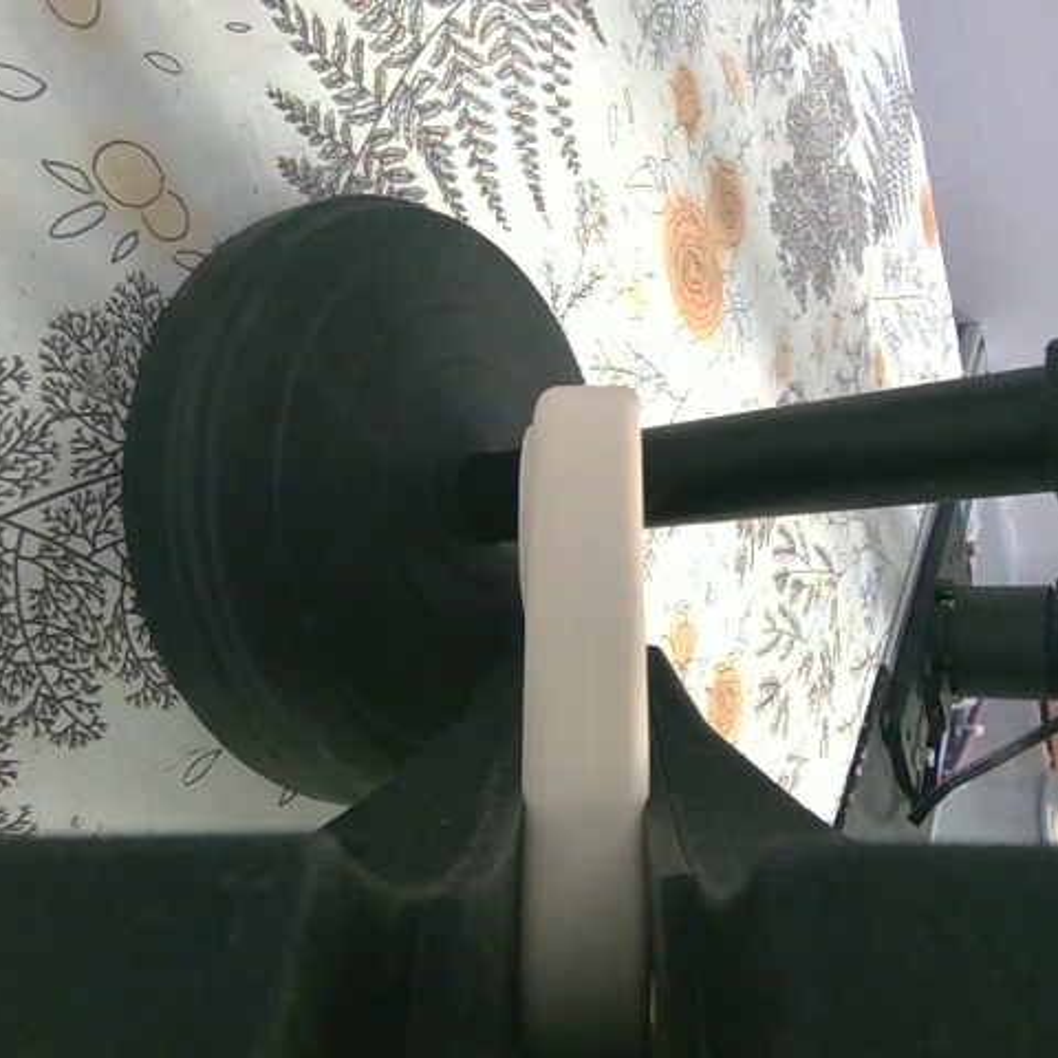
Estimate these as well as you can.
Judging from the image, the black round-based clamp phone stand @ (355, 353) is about 10 cm long.
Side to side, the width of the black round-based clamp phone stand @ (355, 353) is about 5 cm.
